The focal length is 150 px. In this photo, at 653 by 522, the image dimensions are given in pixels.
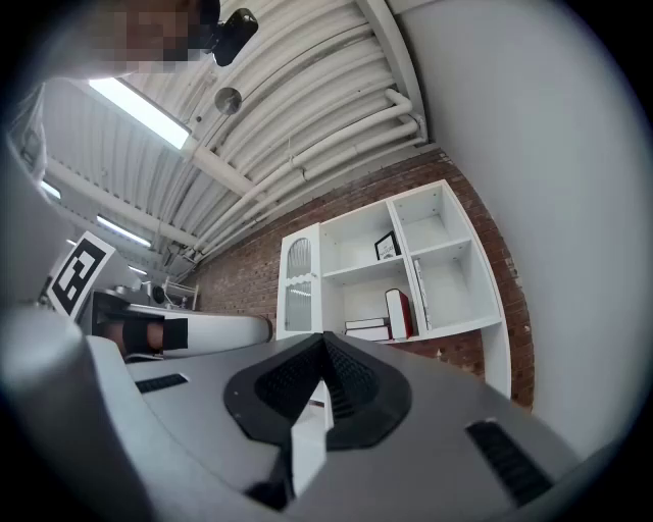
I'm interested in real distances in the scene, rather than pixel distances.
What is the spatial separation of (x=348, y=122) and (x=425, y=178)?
81.4 centimetres

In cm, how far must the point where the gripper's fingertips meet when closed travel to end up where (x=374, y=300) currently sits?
77.4

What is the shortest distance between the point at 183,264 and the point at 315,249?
3.813 meters

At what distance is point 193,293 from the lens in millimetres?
2582

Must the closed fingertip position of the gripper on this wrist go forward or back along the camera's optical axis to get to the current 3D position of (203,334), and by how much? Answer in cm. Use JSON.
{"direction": "back", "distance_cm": 3.5}

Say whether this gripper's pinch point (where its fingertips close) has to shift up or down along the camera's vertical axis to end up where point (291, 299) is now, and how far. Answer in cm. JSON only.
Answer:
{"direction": "down", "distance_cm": 16.2}

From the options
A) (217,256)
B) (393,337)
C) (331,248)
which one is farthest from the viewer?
(217,256)

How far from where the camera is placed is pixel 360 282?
875mm

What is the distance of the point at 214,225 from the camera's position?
1751mm

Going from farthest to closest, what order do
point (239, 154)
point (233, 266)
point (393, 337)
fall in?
point (233, 266), point (239, 154), point (393, 337)

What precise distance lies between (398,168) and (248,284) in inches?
75.34

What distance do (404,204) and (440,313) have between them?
0.570 m

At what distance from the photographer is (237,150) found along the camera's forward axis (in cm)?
125.4

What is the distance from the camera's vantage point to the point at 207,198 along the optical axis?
69.89 inches

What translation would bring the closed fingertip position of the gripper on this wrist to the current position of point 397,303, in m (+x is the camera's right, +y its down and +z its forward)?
(0.244, 0.095, 0.375)

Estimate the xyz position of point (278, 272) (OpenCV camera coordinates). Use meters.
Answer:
(-0.468, 0.130, 1.440)

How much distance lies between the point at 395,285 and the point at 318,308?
1.380 feet

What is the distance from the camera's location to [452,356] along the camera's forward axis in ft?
1.830

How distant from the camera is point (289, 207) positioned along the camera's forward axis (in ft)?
5.469

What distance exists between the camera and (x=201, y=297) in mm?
2463

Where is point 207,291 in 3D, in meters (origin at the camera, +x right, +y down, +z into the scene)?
(-2.142, 0.574, 2.345)

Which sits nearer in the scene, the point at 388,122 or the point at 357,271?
the point at 357,271

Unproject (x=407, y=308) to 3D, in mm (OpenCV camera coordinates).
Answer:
(323, 197, 561)

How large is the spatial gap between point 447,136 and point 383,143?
0.497m

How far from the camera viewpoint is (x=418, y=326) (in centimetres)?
46.9

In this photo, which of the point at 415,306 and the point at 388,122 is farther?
the point at 388,122

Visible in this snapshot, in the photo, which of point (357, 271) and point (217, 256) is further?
point (217, 256)
